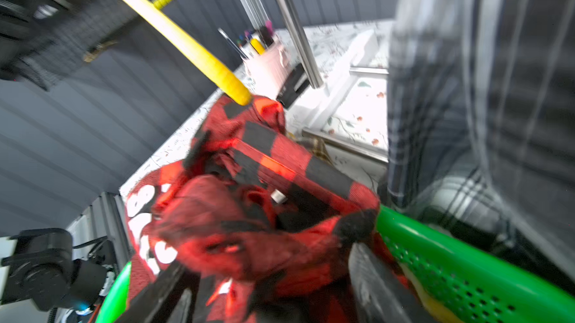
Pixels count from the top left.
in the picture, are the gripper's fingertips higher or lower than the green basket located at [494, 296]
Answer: higher
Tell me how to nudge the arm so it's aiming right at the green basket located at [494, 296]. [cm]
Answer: right: 13.6 and down: 6.0
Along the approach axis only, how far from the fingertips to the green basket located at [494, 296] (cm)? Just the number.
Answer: 1.9
